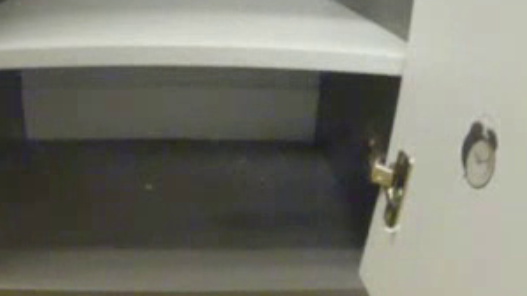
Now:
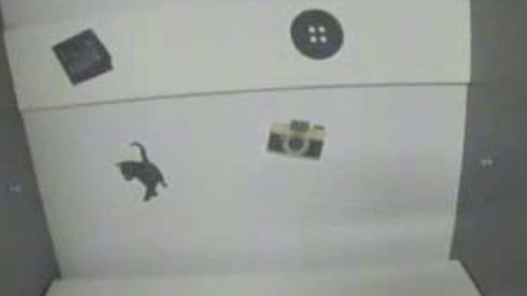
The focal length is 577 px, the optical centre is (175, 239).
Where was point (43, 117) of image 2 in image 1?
out of view
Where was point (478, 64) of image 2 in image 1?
out of view
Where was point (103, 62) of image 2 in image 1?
out of view
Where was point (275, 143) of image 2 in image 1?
out of view
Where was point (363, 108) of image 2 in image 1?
out of view
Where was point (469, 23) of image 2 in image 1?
out of view
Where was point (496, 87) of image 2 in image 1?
out of view
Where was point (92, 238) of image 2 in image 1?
out of view
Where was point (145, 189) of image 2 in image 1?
out of view
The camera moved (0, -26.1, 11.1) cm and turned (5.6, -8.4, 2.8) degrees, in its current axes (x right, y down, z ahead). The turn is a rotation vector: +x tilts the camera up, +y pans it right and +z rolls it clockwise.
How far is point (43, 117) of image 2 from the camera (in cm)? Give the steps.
Same point in image 1: out of view, so can't triangulate
Depth by eye ≈ 42.6 cm
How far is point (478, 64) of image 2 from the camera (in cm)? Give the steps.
Same point in image 1: out of view, so can't triangulate
Depth by eye ≈ 35.7 cm
